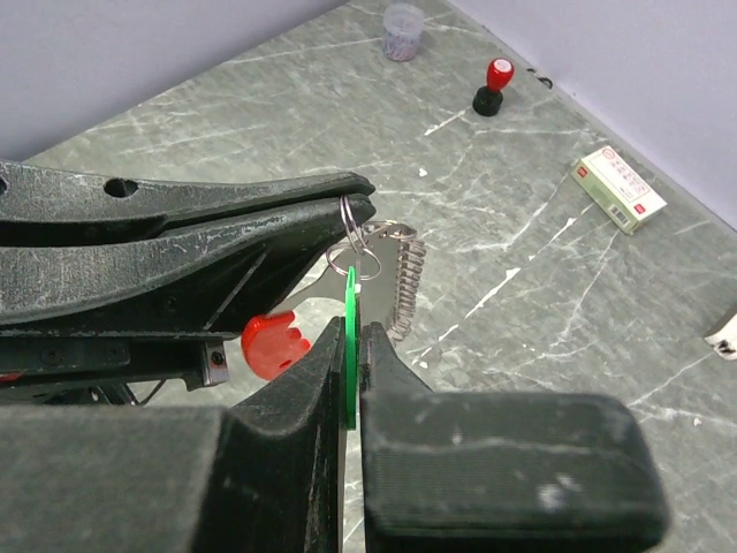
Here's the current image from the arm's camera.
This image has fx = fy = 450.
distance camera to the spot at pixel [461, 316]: 53 cm
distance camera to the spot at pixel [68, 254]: 13 cm
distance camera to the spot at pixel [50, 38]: 50 cm
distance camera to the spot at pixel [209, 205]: 15 cm
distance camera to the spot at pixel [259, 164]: 59 cm
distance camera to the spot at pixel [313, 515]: 6 cm
